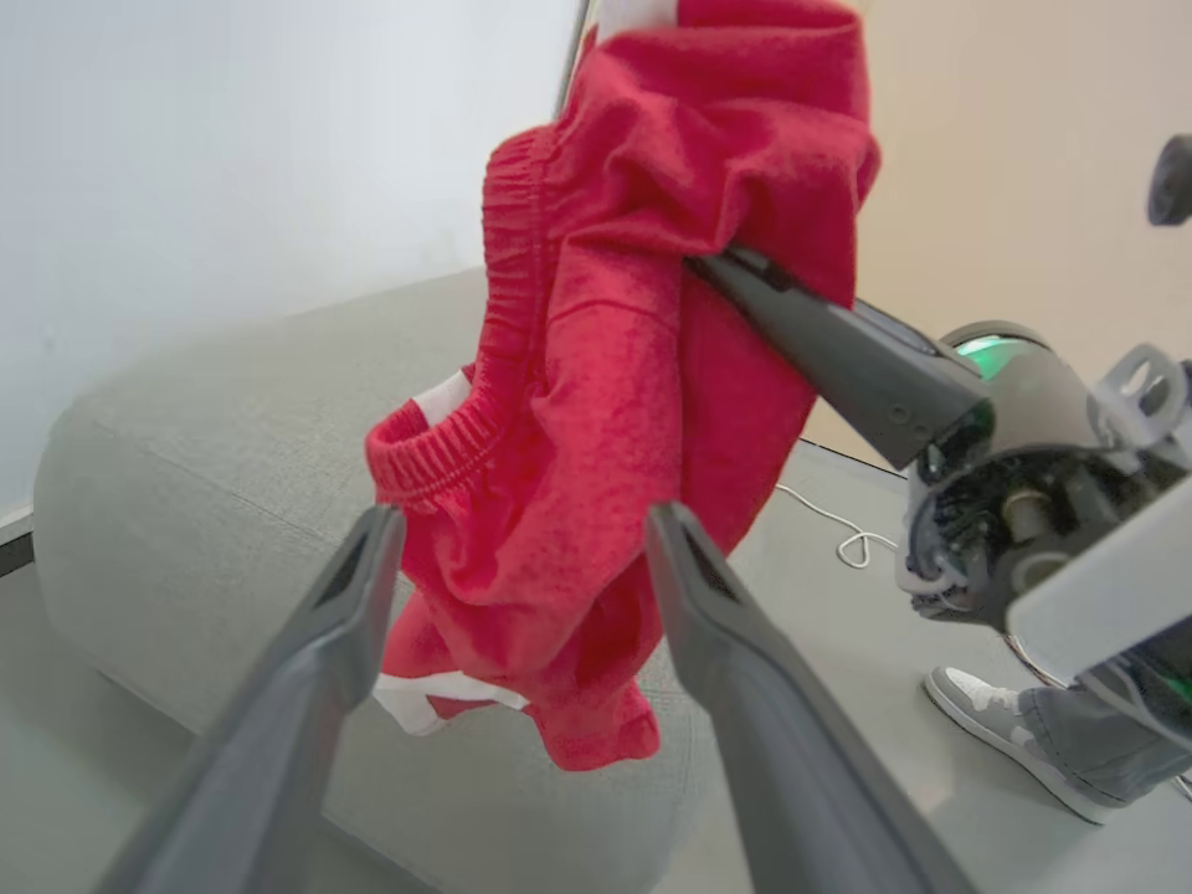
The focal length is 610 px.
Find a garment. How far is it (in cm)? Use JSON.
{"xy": [635, 405], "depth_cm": 15.1}
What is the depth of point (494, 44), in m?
1.15
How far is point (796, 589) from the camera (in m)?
1.11
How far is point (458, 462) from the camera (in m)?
0.16
